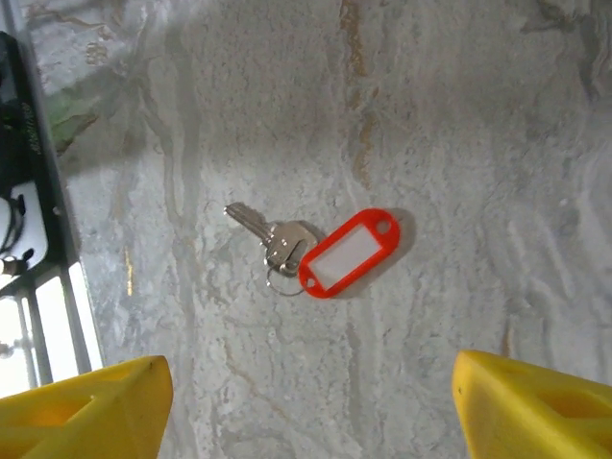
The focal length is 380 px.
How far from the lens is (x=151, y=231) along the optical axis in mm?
204

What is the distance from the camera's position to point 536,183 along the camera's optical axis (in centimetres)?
13.9

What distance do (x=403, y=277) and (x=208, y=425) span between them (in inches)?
4.38

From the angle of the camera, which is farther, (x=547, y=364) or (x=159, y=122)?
(x=159, y=122)

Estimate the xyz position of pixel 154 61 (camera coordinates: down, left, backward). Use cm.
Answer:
(-10.2, 9.3, -22.8)

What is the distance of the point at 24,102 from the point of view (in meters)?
0.261

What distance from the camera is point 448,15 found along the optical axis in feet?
0.537

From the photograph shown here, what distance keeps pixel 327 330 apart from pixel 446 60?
0.416 feet

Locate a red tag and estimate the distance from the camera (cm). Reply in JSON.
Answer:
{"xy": [349, 253], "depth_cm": 16.0}

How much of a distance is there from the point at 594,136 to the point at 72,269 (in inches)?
10.46

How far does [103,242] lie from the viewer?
0.216 metres

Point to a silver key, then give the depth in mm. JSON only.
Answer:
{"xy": [279, 238], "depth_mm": 174}

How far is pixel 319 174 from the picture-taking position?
17.3cm

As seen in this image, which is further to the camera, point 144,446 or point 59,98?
point 59,98

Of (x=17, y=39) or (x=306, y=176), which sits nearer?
(x=306, y=176)

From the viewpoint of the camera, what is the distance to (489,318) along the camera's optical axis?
0.450 ft

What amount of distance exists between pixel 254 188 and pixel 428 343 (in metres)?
0.105

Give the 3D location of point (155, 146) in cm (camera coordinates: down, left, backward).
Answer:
(-4.8, 8.6, -21.4)

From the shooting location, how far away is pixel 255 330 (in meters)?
0.171
